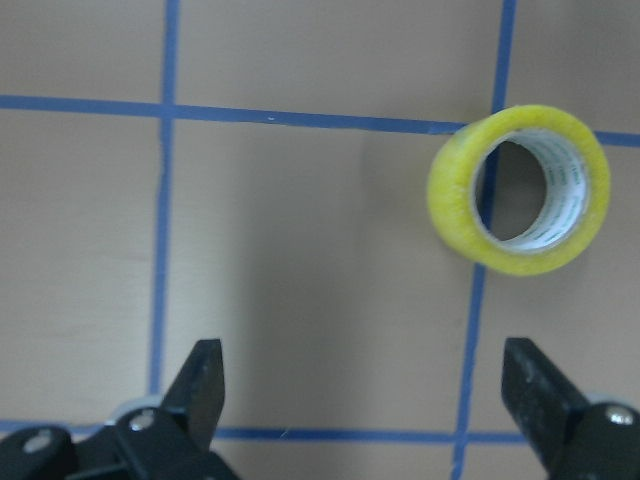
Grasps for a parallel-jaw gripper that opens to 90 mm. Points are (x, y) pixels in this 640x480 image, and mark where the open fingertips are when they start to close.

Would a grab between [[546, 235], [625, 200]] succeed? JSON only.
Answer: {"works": false, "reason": "finger_hits_object"}

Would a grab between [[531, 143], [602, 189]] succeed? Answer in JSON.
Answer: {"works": false, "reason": "finger_hits_object"}

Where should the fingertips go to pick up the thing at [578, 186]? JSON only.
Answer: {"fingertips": [[504, 283], [507, 225]]}

